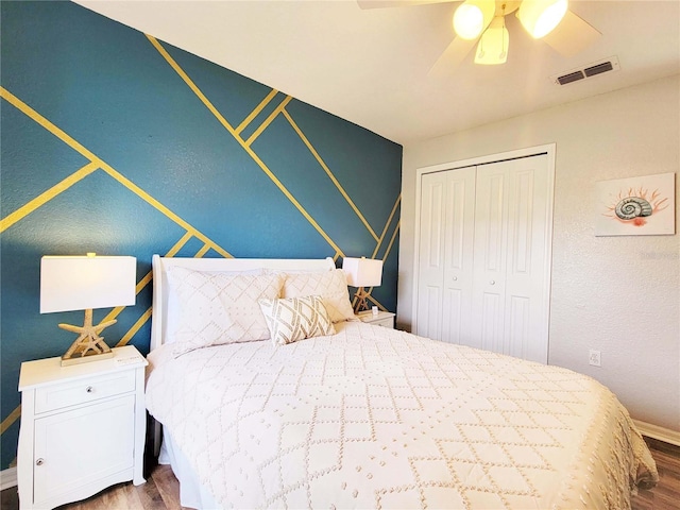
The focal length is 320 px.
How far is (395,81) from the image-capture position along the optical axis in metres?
2.40

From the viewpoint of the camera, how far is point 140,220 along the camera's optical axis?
194cm

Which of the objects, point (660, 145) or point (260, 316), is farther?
point (660, 145)

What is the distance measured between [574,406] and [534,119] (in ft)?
8.53

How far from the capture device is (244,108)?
241cm

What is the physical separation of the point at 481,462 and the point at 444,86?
2.51 metres

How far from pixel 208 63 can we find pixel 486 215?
2.72 m

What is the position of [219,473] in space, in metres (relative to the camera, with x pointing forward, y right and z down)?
(1.10, -0.41, 0.75)

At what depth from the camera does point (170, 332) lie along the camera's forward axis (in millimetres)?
1914

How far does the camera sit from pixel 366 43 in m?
1.96

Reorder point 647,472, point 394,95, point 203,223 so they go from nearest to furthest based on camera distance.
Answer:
point 647,472
point 203,223
point 394,95

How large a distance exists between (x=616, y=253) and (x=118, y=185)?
3475 millimetres

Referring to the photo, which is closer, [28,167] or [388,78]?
[28,167]

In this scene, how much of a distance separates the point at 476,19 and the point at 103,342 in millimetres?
2340

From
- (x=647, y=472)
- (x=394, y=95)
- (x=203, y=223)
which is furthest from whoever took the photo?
(x=394, y=95)

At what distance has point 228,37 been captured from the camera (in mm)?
1965

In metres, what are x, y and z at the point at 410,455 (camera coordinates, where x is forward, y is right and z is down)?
(0.85, 0.19, 0.53)

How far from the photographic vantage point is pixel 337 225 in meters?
3.11

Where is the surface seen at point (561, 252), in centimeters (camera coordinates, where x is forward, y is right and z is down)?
(271, 188, -2)

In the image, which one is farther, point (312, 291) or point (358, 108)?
point (358, 108)

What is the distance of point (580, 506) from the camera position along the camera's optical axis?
74cm

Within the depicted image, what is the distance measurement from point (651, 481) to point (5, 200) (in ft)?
10.7

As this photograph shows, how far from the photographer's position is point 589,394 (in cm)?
129
